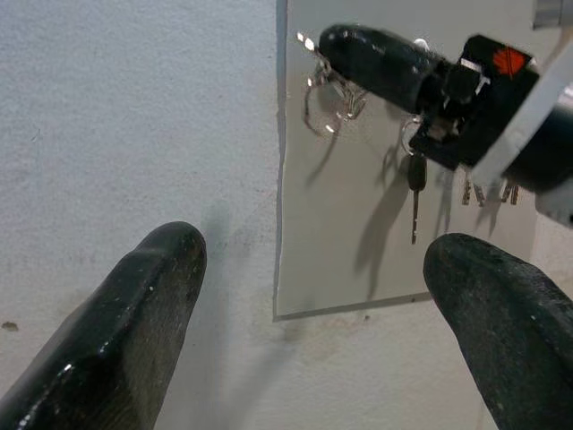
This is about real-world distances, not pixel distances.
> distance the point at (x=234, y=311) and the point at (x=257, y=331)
approx. 1.2 inches
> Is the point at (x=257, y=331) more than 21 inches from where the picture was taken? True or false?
false
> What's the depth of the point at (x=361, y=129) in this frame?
approx. 11.2 inches
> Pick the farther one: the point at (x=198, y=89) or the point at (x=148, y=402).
the point at (x=198, y=89)
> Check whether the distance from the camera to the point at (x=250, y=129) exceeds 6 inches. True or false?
true
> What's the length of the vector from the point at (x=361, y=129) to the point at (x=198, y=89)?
approx. 5.0 inches
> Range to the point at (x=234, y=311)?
approx. 11.3 inches
